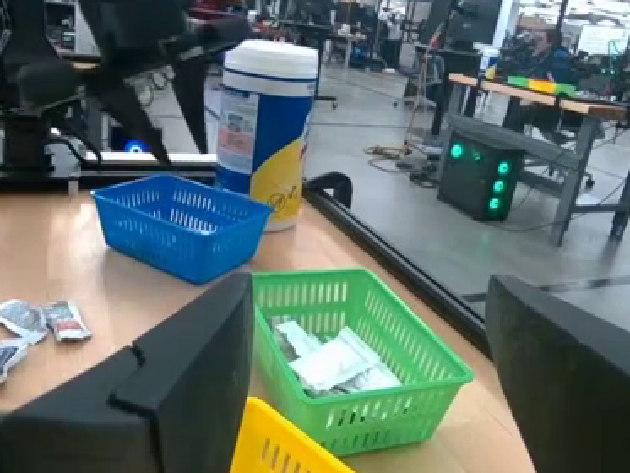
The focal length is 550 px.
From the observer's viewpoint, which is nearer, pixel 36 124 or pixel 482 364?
pixel 482 364

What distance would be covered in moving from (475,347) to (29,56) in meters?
0.567

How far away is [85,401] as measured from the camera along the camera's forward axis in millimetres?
62

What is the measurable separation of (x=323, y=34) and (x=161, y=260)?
4.027m

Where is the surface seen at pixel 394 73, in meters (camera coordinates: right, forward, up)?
(0.672, 4.614, 1.384)

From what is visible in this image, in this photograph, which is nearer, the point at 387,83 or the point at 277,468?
the point at 277,468

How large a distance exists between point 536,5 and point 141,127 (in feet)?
13.391

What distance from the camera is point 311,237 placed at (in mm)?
683

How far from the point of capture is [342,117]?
427.3 cm

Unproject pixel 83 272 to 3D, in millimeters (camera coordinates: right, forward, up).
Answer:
(-218, 517, -34)

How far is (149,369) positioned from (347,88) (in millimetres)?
4667

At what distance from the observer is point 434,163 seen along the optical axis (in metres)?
3.752

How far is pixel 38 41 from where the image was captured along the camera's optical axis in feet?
1.977

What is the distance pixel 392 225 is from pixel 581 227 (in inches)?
48.57

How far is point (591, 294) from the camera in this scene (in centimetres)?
238.6

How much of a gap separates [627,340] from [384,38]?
4605 millimetres

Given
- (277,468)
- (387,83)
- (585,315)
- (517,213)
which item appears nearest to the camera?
(585,315)

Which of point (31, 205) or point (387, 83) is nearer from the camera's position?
point (31, 205)

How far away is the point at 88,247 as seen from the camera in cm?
56.5

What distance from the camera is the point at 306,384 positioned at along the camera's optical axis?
14.62 inches

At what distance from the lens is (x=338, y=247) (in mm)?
667

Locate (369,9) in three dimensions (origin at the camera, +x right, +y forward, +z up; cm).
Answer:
(42.5, 425.6, 179.0)

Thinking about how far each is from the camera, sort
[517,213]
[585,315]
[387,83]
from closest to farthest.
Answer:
[585,315]
[517,213]
[387,83]
